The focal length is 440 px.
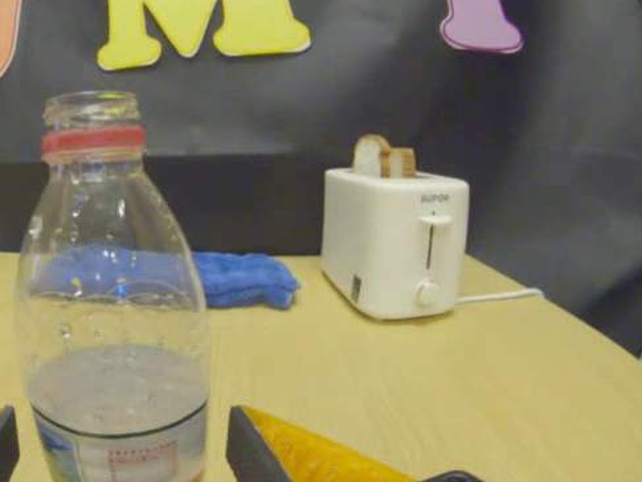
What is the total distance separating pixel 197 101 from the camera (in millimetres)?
595

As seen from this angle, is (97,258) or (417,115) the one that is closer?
(97,258)

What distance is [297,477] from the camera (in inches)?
4.09

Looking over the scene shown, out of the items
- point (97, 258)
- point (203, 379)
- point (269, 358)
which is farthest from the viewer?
point (269, 358)

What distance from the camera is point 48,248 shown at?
98 millimetres

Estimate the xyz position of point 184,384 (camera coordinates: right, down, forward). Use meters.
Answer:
(-0.037, 0.049, 0.116)

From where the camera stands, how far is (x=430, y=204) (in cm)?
43.8

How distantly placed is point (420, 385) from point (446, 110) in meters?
0.451

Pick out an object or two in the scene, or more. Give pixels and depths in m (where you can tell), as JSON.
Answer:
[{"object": "wooden table", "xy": [470, 403]}, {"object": "clear water bottle", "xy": [115, 363]}, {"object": "folded blue towel", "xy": [238, 277], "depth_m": 0.541}, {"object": "white toaster", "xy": [395, 241], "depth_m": 0.448}]

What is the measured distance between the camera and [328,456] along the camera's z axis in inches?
4.55

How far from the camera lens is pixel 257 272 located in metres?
0.565

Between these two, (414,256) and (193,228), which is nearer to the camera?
(414,256)

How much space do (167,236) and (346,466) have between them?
0.313ft

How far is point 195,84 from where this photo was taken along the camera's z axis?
0.589m

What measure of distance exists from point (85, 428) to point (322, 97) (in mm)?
587

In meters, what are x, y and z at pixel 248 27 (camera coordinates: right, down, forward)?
(-0.080, -0.367, 0.573)

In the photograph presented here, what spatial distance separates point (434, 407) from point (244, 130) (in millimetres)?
488

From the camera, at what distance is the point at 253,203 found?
0.648 metres
